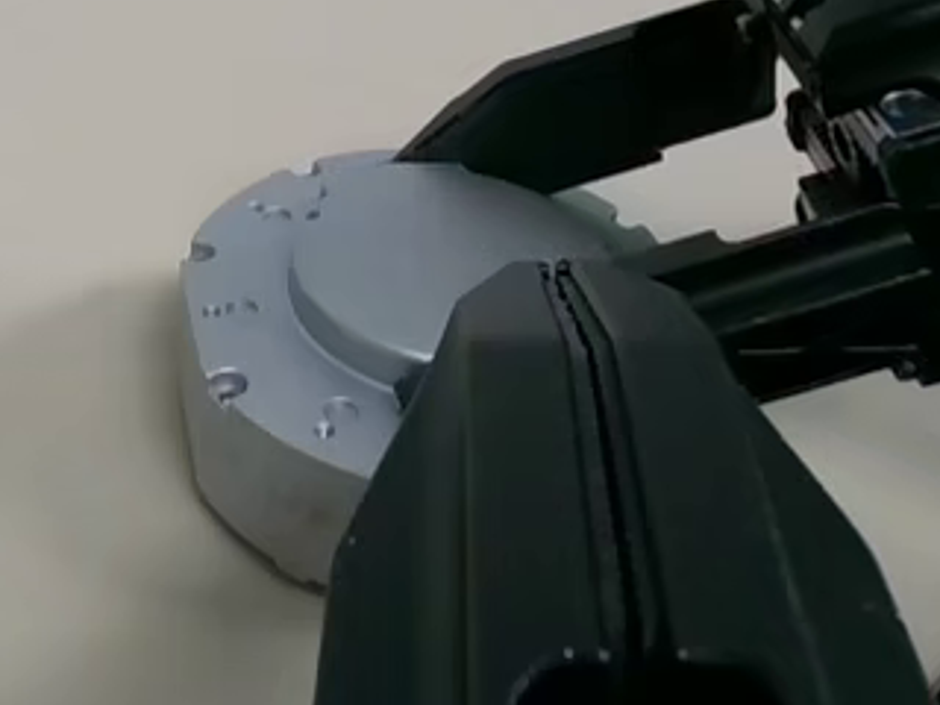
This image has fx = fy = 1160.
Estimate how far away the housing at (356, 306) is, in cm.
20.2
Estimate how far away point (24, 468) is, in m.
0.187
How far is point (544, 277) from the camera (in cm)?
9.0
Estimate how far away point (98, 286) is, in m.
0.229
